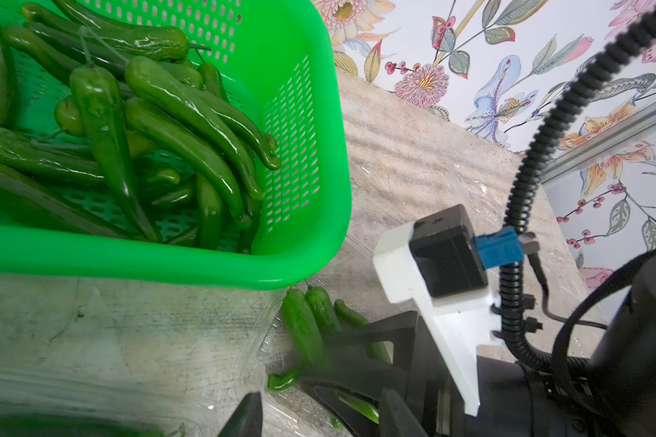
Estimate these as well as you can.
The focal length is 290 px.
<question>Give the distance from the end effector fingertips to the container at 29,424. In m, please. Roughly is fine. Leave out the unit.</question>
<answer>0.17</answer>
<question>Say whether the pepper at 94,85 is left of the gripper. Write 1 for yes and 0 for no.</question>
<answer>1</answer>
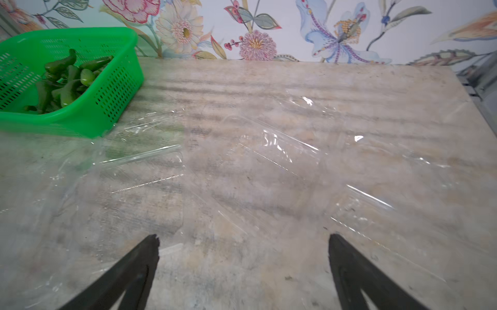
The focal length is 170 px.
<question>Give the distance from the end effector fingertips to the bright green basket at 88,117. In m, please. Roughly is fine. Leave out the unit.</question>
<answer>0.36</answer>
